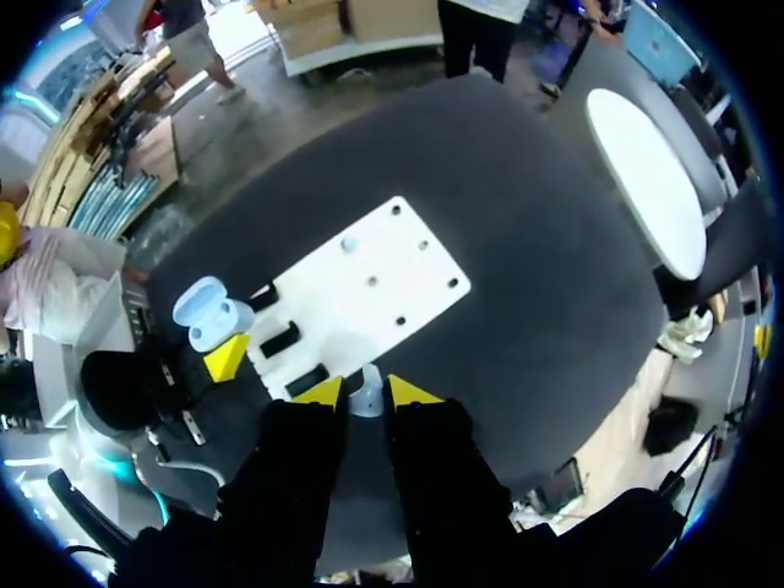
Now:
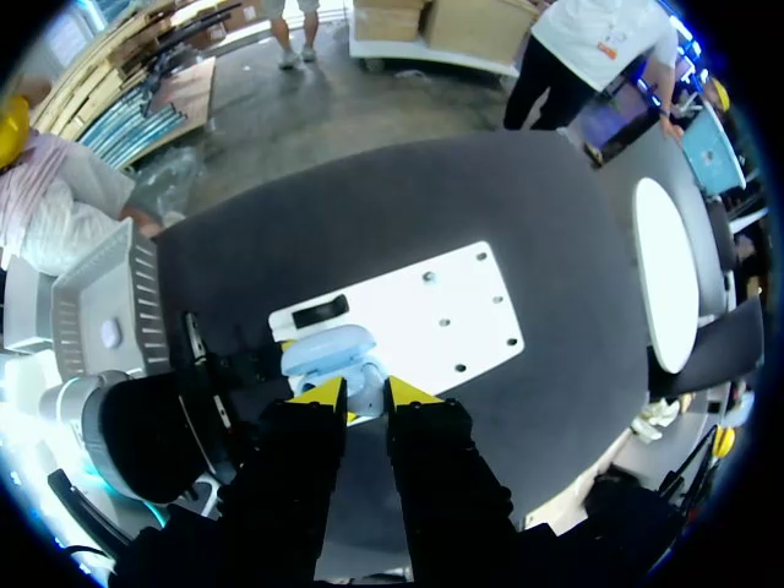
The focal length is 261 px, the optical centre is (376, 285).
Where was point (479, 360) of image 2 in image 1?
[421, 310]
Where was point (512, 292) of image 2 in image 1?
[439, 233]
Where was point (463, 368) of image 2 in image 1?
[403, 320]
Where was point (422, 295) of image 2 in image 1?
[345, 263]
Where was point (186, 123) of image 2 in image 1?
[161, 183]
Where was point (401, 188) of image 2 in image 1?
[313, 177]
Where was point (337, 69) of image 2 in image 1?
[282, 92]
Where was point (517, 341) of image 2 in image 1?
[459, 280]
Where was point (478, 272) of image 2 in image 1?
[396, 225]
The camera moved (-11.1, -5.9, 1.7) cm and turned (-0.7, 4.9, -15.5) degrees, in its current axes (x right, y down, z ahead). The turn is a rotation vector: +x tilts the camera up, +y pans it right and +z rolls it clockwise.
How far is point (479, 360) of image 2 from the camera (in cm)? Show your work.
Same point in image 1: (421, 310)
Lens distortion: too large to triangulate
Depth ≈ 29.8 cm
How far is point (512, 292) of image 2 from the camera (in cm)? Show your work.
Same point in image 1: (439, 233)
Lens distortion: too large to triangulate
Depth ≈ 32.1 cm
